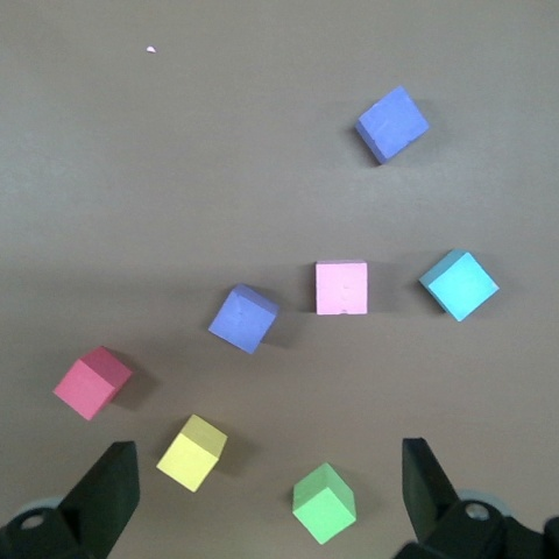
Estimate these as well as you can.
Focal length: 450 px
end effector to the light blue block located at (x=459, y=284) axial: 37 cm
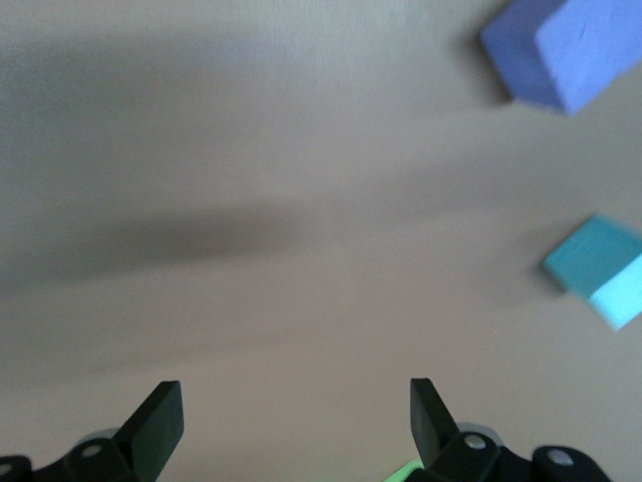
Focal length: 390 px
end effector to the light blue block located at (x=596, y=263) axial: 15 cm
